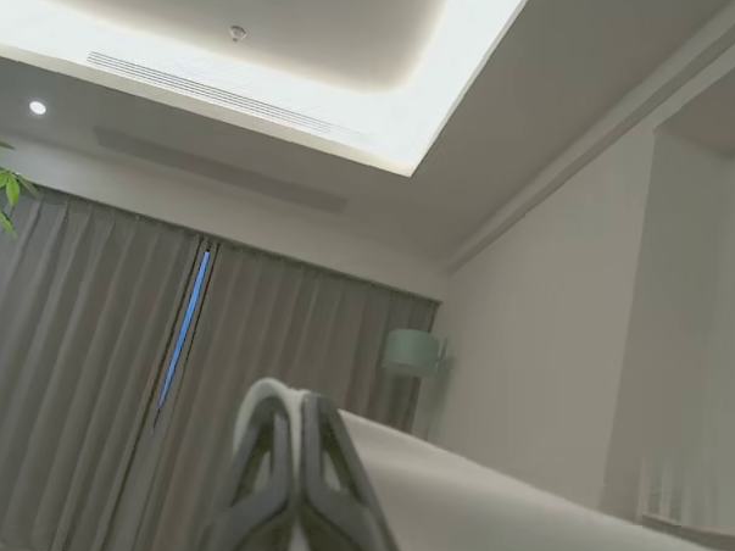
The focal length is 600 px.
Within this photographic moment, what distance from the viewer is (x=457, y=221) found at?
3.423 metres

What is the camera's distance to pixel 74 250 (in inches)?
133.60

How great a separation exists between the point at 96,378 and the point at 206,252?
0.996 m

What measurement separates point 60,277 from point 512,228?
2.510 m

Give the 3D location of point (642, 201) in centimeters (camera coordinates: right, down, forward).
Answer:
(86.4, -22.4, 205.3)

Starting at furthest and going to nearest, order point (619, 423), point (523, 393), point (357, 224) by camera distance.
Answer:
point (357, 224) → point (523, 393) → point (619, 423)

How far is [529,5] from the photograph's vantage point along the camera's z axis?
2143mm

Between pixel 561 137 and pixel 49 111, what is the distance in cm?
265.1

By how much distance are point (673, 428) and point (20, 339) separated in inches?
124.65

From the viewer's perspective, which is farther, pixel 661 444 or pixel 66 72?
pixel 66 72

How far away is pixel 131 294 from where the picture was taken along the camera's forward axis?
3402 millimetres

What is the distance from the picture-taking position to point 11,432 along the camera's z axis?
298.5 cm

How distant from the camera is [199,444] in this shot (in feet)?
10.602

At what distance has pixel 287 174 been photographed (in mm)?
3409

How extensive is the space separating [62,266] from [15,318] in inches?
16.02

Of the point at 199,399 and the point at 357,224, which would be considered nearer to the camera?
the point at 199,399

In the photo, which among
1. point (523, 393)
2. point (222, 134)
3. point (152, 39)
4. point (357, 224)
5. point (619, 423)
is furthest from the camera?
point (357, 224)

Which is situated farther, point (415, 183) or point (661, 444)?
point (415, 183)

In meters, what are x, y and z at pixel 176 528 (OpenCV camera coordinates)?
(-1.055, 1.396, 3.048)

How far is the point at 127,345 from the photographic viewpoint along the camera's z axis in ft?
10.828

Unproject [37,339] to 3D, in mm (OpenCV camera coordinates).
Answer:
(-1881, 349, 3179)

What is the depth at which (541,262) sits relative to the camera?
2.625 m

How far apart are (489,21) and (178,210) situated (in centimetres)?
205.6
